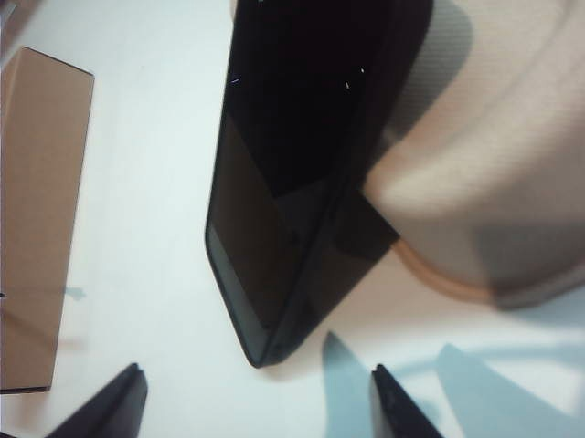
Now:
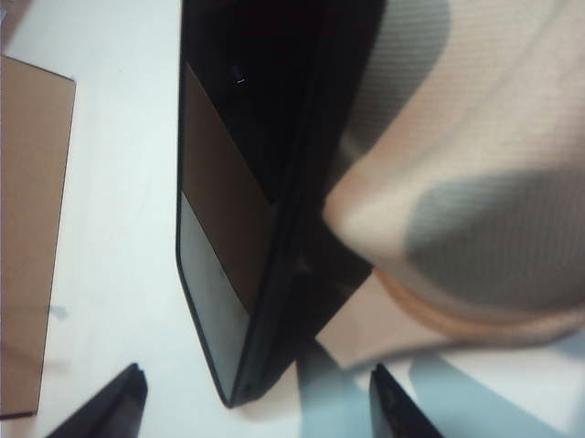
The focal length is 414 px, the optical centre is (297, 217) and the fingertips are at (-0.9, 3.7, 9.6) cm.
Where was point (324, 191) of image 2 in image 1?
[366, 168]
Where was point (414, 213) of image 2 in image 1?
[444, 183]
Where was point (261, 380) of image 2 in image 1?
[290, 341]
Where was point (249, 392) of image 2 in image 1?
[279, 350]
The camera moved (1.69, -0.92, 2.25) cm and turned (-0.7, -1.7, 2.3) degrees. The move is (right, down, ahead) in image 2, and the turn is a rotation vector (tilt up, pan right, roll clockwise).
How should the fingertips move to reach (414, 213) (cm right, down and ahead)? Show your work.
Same point in image 1: (444, 183)
Lens distortion: small
Without the rotation = (444, 183) rotated by (0.7, 1.7, -2.3) degrees = (457, 171)
Disparity in x = 457 − 414 = 43 px
Pixels from centre = 457 − 297 = 160 px
Depth = (focal length × move right − pixels from centre × move ahead) / disparity = (414 × 1.69 − 160 × 2.25) / 43 = (699.66 − 360) / 43 = 339.66 / 43 = 7.9 cm
Right of the camera = (x − centre x) × depth / focal length = (414 − 297) × 7.9 / 414 = 2.2 cm
Down from the camera = (y − centre y) × depth / focal length = (213 − 217) × 7.9 / 414 = -0.1 cm
Offset = (right, down, depth) − fingertips = (2.2, -0.1, 7.9) − (-0.9, 3.7, 9.6) = (3.1, -3.8, -1.7) cm
Would the fingertips close on that exact spot? no
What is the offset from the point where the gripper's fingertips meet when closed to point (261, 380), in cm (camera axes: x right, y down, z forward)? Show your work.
Same point in image 1: (290, 341)
Lens distortion: small
Without the rotation = (290, 341) rotated by (0.7, 1.7, -2.3) degrees = (307, 335)
Disparity in x = 307 − 261 = 46 px
Pixels from centre = 307 − 297 = 10 px
Depth = (focal length × move right − pixels from centre × move ahead) / disparity = (414 × 1.69 − 10 × 2.25) / 46 = (699.66 − 22.5) / 46 = 677.16 / 46 = 14.7 cm
Right of the camera = (x − centre x) × depth / focal length = (261 − 297) × 14.7 / 414 = -1.3 cm
Down from the camera = (y − centre y) × depth / focal length = (380 − 217) × 14.7 / 414 = 5.8 cm
Offset = (right, down, depth) − fingertips = (-1.3, 5.8, 14.7) − (-0.9, 3.7, 9.6) = (-0.4, 2.1, 5.1) cm
Would the fingertips close on that exact spot? no
